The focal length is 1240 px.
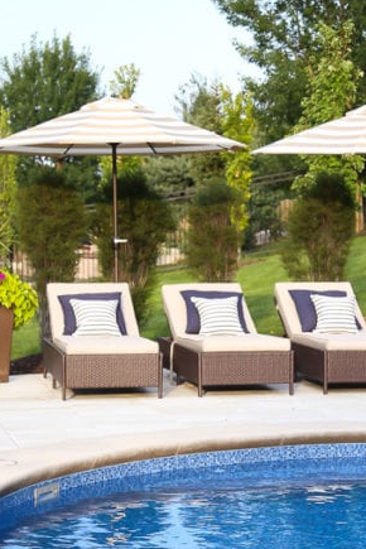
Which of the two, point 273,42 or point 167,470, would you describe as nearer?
point 167,470

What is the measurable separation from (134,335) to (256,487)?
14.0 ft

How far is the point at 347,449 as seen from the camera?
877 cm

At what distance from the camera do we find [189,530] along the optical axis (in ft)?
23.4

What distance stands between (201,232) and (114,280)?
1.16m

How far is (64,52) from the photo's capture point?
50708 mm

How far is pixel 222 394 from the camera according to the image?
1172cm

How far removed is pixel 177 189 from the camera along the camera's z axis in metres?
37.9

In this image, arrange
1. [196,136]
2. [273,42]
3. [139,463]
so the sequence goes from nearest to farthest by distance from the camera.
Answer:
1. [139,463]
2. [196,136]
3. [273,42]

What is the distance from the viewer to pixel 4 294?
12098 mm

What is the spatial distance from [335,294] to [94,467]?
5499 mm

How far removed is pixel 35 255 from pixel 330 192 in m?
3.60

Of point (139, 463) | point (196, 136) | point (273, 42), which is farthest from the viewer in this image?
point (273, 42)

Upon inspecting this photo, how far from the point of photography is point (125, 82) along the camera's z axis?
3587 cm

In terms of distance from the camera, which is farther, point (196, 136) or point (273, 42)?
point (273, 42)

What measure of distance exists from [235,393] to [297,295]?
145cm

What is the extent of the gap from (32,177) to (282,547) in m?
8.32

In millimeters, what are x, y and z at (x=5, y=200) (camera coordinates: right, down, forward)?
(-5098, -2148, 36028)

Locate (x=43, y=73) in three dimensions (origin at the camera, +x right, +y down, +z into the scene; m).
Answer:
(-5.65, -8.15, 50.61)

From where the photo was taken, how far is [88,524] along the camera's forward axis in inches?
286

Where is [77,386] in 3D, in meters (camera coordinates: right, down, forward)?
(-0.94, 1.00, 11.13)

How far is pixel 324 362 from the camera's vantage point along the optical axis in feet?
37.8
